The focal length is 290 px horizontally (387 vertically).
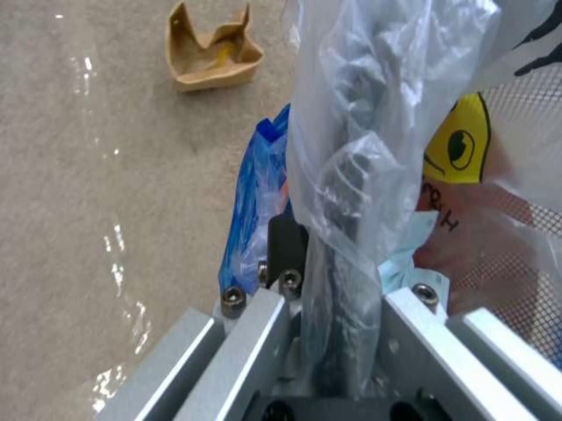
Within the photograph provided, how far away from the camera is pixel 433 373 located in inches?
2.64

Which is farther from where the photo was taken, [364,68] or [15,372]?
[15,372]

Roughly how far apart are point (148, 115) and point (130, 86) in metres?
0.045

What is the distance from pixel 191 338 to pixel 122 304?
356mm

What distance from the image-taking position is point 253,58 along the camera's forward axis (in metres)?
0.461

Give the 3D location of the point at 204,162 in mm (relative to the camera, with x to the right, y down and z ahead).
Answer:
(-119, -56, 449)

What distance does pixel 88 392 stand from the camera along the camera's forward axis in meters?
0.340

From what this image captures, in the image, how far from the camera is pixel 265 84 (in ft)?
1.684

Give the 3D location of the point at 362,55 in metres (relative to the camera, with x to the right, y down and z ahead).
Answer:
(0.023, -0.032, 0.080)

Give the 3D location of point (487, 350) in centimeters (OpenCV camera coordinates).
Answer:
(5.1, 2.6, 7.0)

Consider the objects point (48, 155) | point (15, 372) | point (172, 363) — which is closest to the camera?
point (172, 363)

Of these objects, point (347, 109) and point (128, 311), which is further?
point (128, 311)

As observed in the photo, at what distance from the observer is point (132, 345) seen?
0.365m

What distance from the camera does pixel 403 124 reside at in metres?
0.079

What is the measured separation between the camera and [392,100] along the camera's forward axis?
79 millimetres

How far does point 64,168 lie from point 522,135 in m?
0.488

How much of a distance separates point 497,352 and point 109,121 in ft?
1.572

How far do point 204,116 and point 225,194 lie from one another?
0.344 feet

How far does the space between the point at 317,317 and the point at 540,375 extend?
5.2 cm

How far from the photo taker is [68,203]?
37.9 cm

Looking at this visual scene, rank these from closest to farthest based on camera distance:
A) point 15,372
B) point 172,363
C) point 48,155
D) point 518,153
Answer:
point 172,363, point 518,153, point 15,372, point 48,155

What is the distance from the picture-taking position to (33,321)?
339 mm

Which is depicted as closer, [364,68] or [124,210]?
[364,68]
